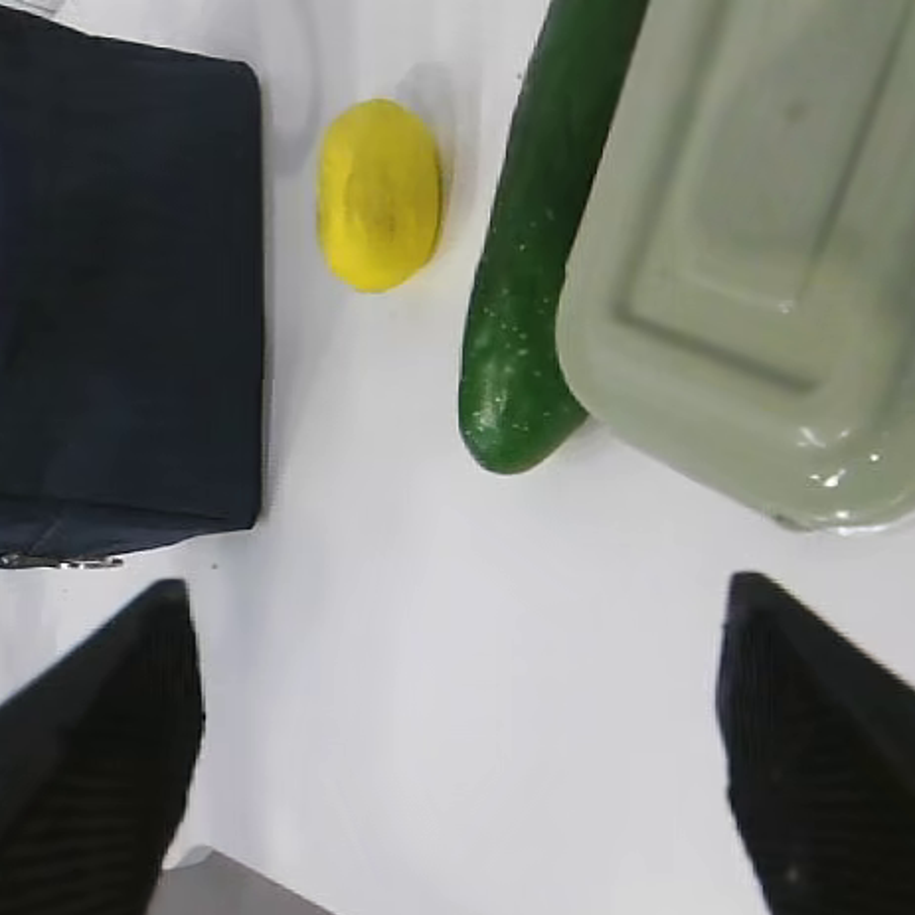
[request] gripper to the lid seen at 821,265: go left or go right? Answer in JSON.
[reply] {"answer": "right"}
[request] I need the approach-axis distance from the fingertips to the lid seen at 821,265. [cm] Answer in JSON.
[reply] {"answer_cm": 7.0}
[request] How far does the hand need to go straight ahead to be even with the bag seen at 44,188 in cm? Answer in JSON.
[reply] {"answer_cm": 30.3}
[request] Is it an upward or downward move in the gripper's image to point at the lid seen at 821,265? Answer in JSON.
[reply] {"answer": "up"}
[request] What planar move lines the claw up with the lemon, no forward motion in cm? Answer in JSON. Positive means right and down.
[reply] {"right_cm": -2.0, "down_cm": -2.3}
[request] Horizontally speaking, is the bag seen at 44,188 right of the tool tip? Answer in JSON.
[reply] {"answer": false}
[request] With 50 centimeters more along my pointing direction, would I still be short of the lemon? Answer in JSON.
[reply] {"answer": false}
